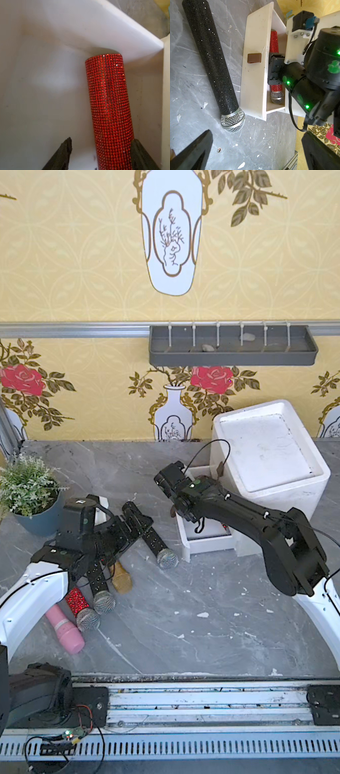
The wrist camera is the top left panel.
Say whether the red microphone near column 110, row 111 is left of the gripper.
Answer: Nope
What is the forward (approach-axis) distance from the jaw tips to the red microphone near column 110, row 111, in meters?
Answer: 0.017
